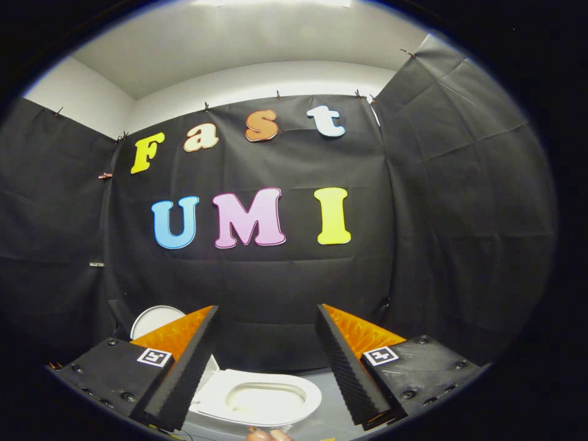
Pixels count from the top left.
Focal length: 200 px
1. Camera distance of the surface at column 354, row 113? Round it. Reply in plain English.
Relative to the camera, the surface at column 354, row 113 sits at a depth of 106 cm.
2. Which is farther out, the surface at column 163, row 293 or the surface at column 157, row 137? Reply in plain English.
Out of the surface at column 163, row 293 and the surface at column 157, row 137, the one further from the camera is the surface at column 157, row 137.
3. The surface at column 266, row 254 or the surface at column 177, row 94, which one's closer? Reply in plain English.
Between the surface at column 177, row 94 and the surface at column 266, row 254, the one more in the foreground is the surface at column 266, row 254.
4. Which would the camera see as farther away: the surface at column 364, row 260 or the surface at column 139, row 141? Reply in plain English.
Between the surface at column 364, row 260 and the surface at column 139, row 141, the object deeper in the scene is the surface at column 139, row 141.
